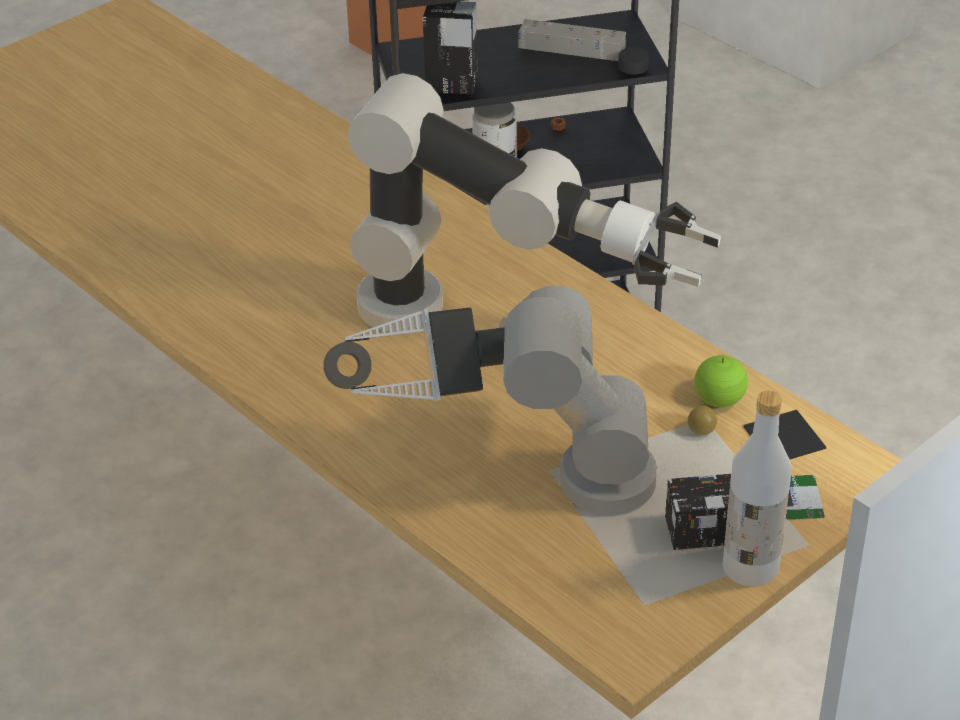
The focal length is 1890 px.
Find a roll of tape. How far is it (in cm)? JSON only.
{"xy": [361, 362], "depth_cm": 254.6}
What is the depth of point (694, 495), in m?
2.55
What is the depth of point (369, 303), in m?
2.94
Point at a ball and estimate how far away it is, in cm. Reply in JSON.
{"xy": [702, 420], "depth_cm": 272.1}
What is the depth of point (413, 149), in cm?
270.7
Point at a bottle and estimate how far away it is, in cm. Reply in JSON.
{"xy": [758, 500], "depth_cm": 242.0}
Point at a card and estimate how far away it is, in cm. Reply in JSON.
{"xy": [804, 499], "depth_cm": 264.5}
